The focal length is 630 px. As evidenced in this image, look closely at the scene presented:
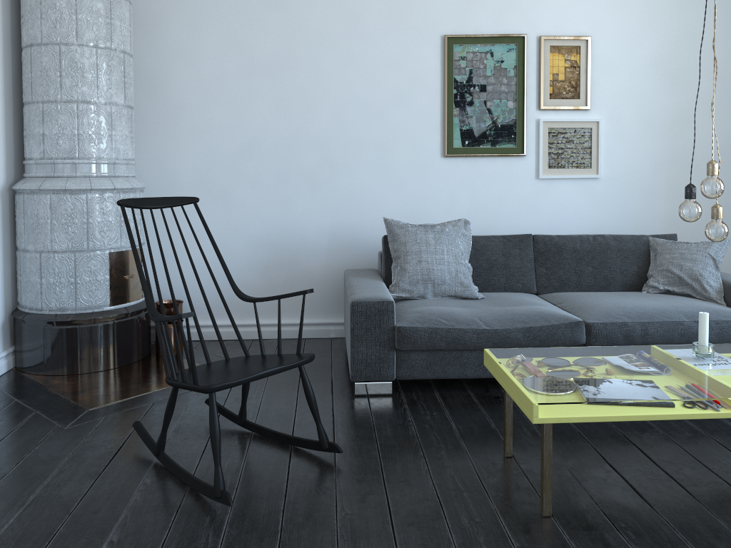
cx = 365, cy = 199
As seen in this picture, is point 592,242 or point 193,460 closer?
point 193,460

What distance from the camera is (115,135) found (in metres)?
3.62

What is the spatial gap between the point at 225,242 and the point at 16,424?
1.68m

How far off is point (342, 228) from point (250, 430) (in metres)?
1.76

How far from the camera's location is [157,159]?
13.5 feet

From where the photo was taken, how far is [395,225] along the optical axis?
3.72m

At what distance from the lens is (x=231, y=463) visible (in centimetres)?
240

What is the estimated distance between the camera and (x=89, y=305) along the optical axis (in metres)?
3.50

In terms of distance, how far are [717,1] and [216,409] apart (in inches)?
165

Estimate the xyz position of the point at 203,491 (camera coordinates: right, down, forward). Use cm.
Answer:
(-55, 100, 215)

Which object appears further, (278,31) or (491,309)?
(278,31)

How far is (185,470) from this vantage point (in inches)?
89.0

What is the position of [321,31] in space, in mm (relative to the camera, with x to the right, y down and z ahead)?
(-290, -1107, 4157)

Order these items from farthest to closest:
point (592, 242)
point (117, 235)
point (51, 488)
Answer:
point (592, 242) > point (117, 235) > point (51, 488)

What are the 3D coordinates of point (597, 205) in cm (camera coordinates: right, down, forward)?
(159, 4, 432)

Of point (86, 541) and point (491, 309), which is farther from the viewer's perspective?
point (491, 309)

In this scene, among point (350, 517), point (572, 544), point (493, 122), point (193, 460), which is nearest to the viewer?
point (572, 544)

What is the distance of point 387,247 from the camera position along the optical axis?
3869mm

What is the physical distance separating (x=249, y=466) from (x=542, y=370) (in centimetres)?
912

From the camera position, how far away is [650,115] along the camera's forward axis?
4.32 m

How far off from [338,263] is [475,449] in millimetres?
1910

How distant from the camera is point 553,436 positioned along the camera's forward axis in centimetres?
264

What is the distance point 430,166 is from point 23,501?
2924mm
